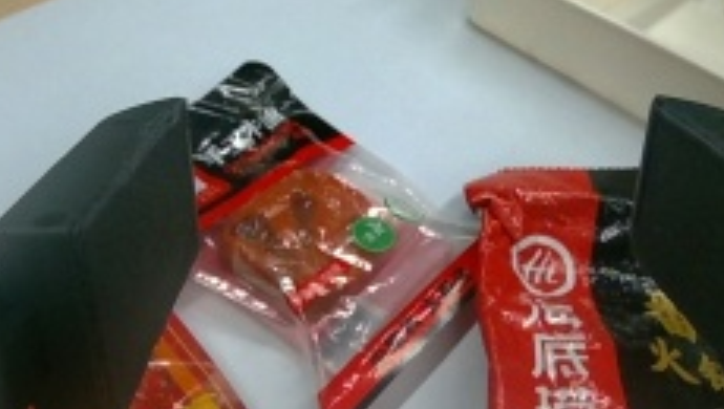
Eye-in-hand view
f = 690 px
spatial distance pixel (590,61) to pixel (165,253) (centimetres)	28.1
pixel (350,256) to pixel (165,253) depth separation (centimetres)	16.0
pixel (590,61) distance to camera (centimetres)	32.8
